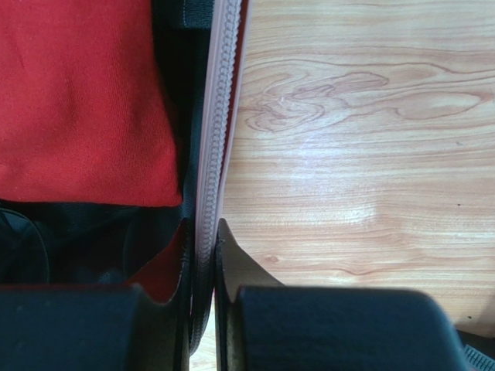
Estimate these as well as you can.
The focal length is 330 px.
Tapping the red garment seen at 35,93 on its right edge sends it which way, toward the centre or away from the centre of the image?
away from the centre

A puck slides from the red garment seen at 35,93 horizontally toward the right border of the image. Will it go over the image's central vertical line?
yes

